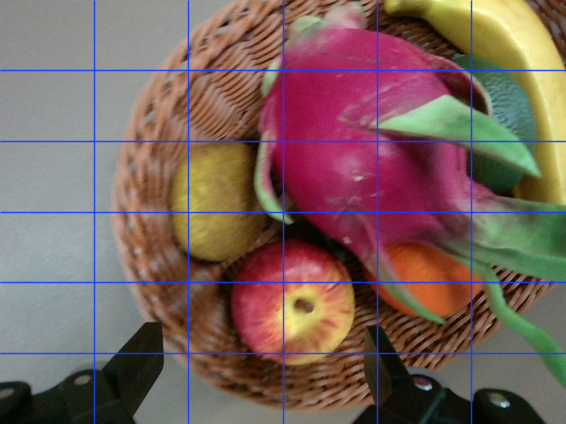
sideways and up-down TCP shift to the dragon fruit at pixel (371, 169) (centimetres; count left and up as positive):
-4.7, +8.3
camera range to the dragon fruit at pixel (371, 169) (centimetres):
14.4
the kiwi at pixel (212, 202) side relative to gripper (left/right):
left
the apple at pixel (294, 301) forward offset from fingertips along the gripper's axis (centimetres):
2.3
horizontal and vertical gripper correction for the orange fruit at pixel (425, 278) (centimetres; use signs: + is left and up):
-8.9, +2.4
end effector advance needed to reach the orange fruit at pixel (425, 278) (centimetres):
3.1
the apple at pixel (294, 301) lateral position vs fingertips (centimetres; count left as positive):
-1.5
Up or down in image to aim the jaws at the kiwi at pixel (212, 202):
up
